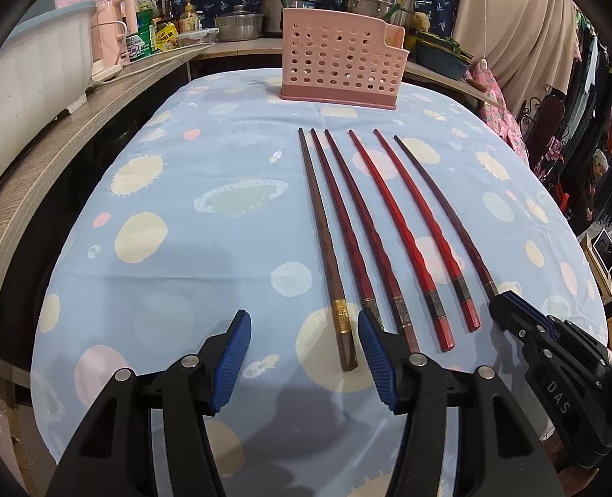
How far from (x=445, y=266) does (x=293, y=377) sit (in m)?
0.13

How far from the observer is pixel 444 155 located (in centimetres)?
25.5

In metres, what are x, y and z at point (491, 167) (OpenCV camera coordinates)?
(0.268, -0.117, 0.263)

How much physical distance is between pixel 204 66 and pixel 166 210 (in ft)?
2.21

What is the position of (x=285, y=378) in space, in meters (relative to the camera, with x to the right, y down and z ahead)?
(-0.010, 0.066, 0.112)

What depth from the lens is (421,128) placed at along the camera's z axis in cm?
29.4

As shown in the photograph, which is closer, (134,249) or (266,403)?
(266,403)

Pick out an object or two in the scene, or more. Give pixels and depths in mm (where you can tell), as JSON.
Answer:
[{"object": "wooden counter", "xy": [65, 123]}, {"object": "pink perforated utensil holder", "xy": [342, 71], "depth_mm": 277}, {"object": "blue patterned tablecloth", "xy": [183, 229], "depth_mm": 161}, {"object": "white tub", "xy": [28, 79]}]

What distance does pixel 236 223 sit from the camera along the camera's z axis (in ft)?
0.55

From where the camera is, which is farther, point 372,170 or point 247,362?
point 372,170

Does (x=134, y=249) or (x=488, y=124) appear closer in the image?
(x=134, y=249)

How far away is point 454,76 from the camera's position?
62.1cm

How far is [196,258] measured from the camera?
0.487 feet

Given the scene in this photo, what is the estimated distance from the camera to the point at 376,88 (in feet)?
0.98

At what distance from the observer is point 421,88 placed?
0.47 meters

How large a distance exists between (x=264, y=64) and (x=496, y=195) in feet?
2.16

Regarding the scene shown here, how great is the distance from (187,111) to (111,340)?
0.31m

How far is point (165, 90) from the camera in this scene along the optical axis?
36.1cm
